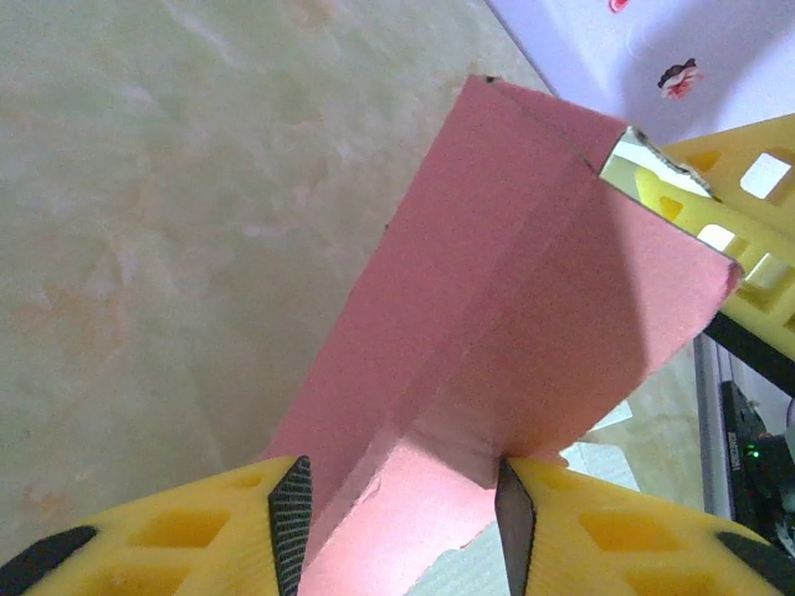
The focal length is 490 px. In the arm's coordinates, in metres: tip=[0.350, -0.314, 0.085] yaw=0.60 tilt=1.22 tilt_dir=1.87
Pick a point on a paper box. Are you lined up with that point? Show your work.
Paper box: pixel (519, 294)
Spot straight below the gripper: (403, 450)
Gap right in the picture ≈ -0.008 m, after correcting for the viewing angle (in raw pixels, the point is right of the landing spot)
Gap up in the picture ≈ 0.013 m
Picture right, in the arm's axes = (cos(yaw), sin(yaw)) = (cos(0.60), sin(0.60)) = (0.825, 0.565)
Picture up, in the arm's axes = (-sin(yaw), cos(yaw)) = (-0.565, 0.825)
Move = gap right × picture right + gap up × picture up = -0.008 × (0.825, 0.565) + 0.013 × (-0.565, 0.825) = (-0.014, 0.006) m
Goal = tip + move = (0.350, -0.314) + (-0.014, 0.006) = (0.336, -0.308) m
Distance to move = √((-0.014)² + 0.006²) = 0.015 m
Lined up (within 0.02 m)? 0.015 < 0.02, so yes
